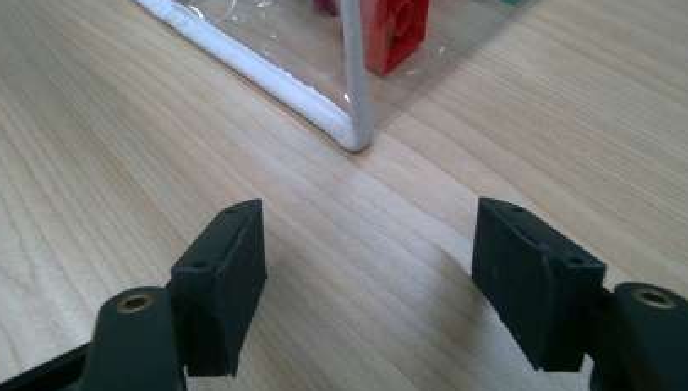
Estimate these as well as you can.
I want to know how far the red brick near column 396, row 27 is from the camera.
14.6 cm
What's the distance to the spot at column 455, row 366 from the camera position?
9.5 cm
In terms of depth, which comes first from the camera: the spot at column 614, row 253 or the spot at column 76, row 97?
The spot at column 614, row 253
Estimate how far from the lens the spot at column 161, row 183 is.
11.9 cm
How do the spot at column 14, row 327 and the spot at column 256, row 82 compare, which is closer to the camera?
The spot at column 14, row 327
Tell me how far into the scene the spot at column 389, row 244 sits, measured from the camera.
11.2 cm
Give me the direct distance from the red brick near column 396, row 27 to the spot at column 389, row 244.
8.8 cm
